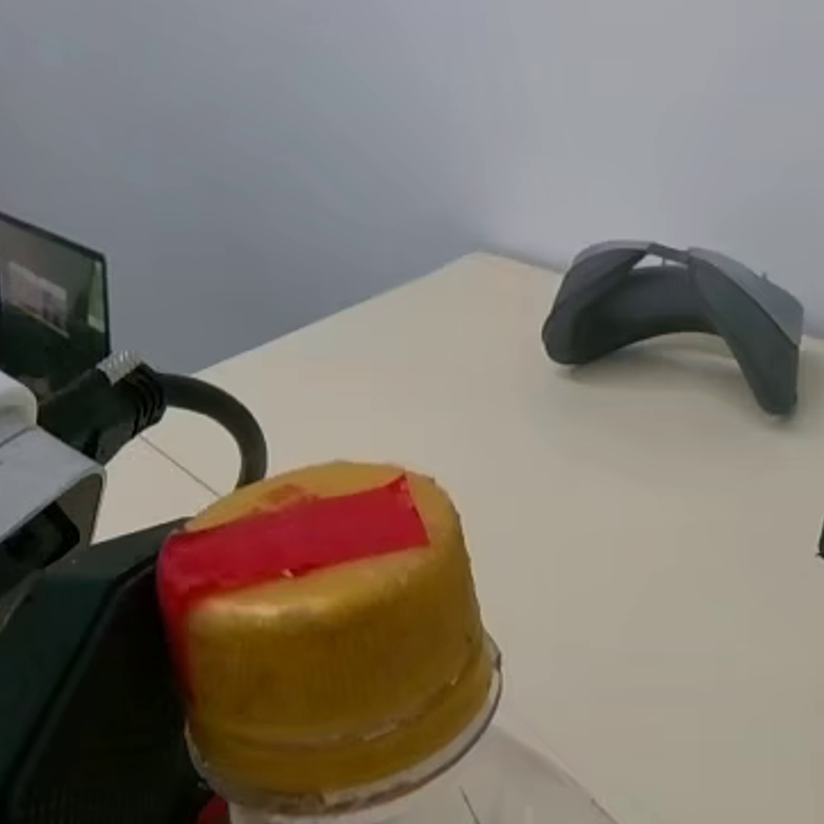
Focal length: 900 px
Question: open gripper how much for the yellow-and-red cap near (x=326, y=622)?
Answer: 26mm.

